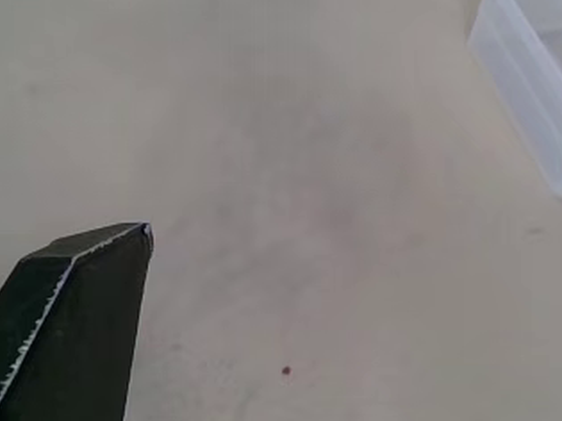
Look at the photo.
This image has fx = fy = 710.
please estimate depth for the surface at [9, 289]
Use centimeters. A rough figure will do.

about 7 cm

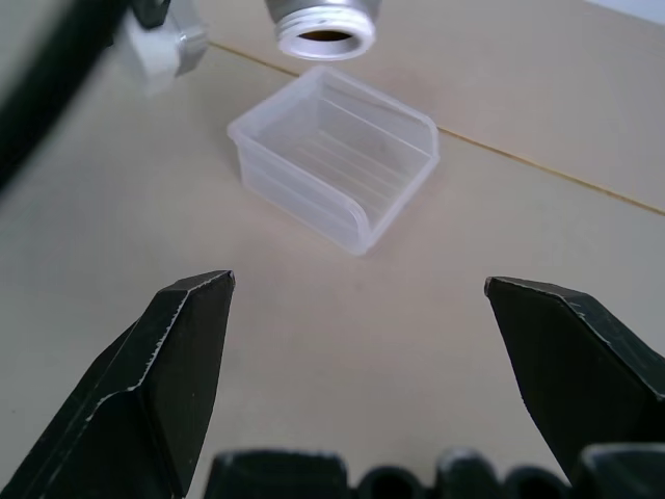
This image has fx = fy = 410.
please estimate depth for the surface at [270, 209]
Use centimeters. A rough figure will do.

about 27 cm

